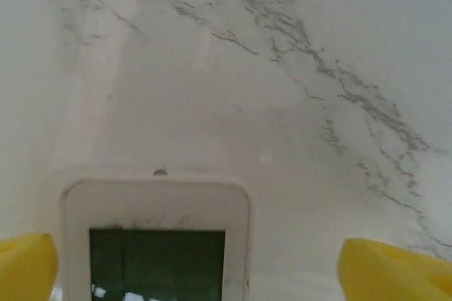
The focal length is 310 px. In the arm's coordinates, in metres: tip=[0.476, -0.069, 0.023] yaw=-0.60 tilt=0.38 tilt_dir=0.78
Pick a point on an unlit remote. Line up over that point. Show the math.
Unlit remote: pixel (155, 205)
Going straight down, the gripper lands at: (198, 252)
Error right in the image ~ -0.013 m
Error up in the image ~ 0.017 m
Image right, in the arm's axes = (cos(yaw), sin(yaw)) = (cos(-0.60), sin(-0.60)) = (0.825, -0.565)
Image up, in the arm's axes = (-sin(yaw), cos(yaw)) = (0.565, 0.825)
Move = error right * image right + error up * image up = -0.013 * (0.825, -0.565) + 0.017 * (0.565, 0.825) = (-0.001, 0.021) m
Target = tip + move = (0.476, -0.069) + (-0.001, 0.021) = (0.475, -0.048) m
Length of the move = sqrt((-0.001)**2 + 0.021**2) = 0.021 m
Lined up before moving (within 0.02 m)? 0.021 >= 0.02, so no
